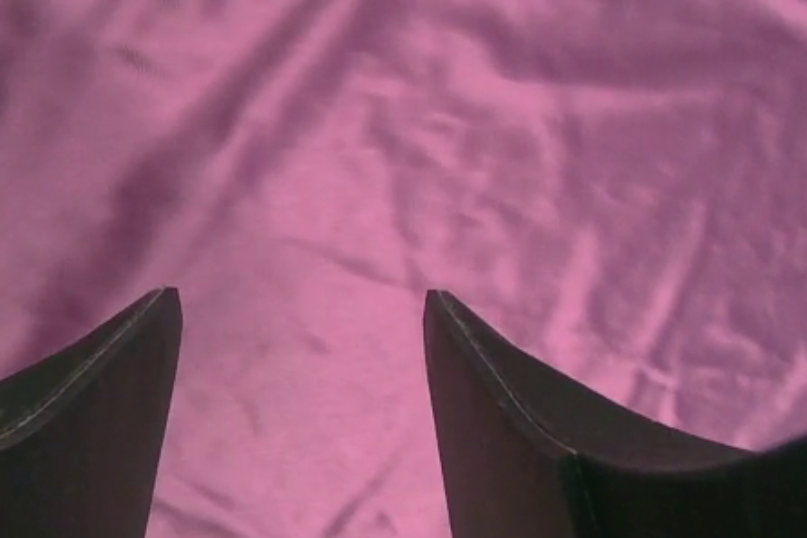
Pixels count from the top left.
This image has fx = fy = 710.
Does the end effector need a leftward or rightward shift to align with the cloth @ <552, 60>? Reply in plain English.
Answer:
The answer is right.
How far is the cloth @ <552, 60> in front of your fingers, counting only the gripper's forward direction (cm)? Reply in plain English.
Answer:
14.4 cm.
